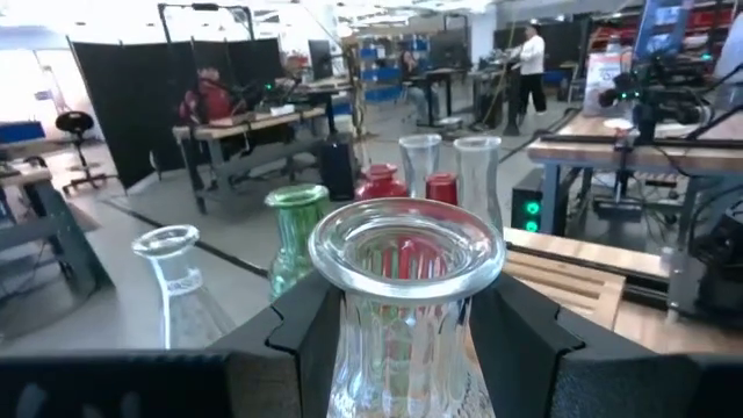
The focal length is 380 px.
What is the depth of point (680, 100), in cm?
131.7
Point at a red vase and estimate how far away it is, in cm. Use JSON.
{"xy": [442, 180], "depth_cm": 32.5}
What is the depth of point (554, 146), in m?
1.60
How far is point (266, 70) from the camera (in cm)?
463.4
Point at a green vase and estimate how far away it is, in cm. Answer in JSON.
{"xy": [300, 202], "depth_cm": 28.8}
